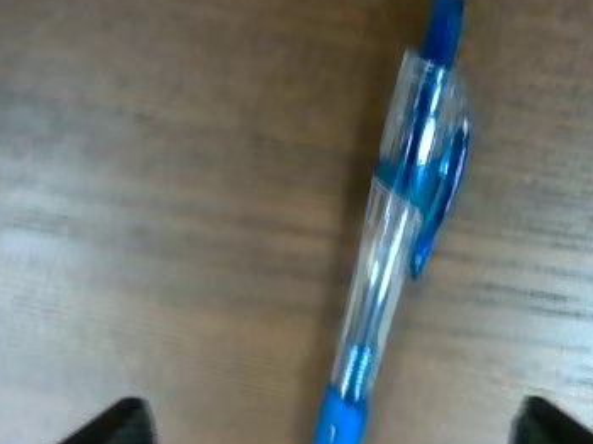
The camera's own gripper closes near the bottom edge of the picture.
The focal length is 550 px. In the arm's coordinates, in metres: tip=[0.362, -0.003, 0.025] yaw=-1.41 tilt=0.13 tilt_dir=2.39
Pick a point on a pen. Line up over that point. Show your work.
Pen: pixel (427, 127)
Where the gripper would land: (351, 307)
Gap right in the image ≈ 0.012 m
Gap up in the image ≈ 0.045 m
Image right, in the arm's axes = (cos(yaw), sin(yaw)) = (cos(-1.41), sin(-1.41)) = (0.160, -0.987)
Image up, in the arm's axes = (-sin(yaw), cos(yaw)) = (0.987, 0.160)
Move = gap right · image right + gap up · image up = 0.012 · (0.160, -0.987) + 0.045 · (0.987, 0.160) = (0.046, -0.005) m
New position = tip + move = (0.362, -0.003) + (0.046, -0.005) = (0.408, -0.008) m
Distance to move = √(0.046² + (-0.005)²) = 0.046 m
Lined up already (within 0.02 m)? 0.046 ≥ 0.02, so no
